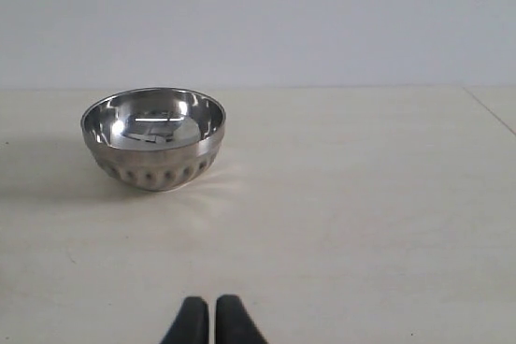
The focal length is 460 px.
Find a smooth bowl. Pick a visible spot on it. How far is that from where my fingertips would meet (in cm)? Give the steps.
Where the fingertips would meet: at (213, 328), depth ≈ 12.0 cm
Smooth bowl: at (155, 137), depth ≈ 46.4 cm
Ahead = object depth - fingertip depth = 46.4 - 12.0 = 34.4 cm
Right of the fingertips ≈ -6.0 cm
Down from the fingertips ≈ -10.0 cm
Total distance = sqrt(ahead^2 + right^2 + down^2) = sqrt(34.4^2 + (-6.0)^2 + (-10.0)^2) = 36.3 cm
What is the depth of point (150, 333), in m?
0.319
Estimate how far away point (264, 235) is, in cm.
40.3
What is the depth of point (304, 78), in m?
0.660
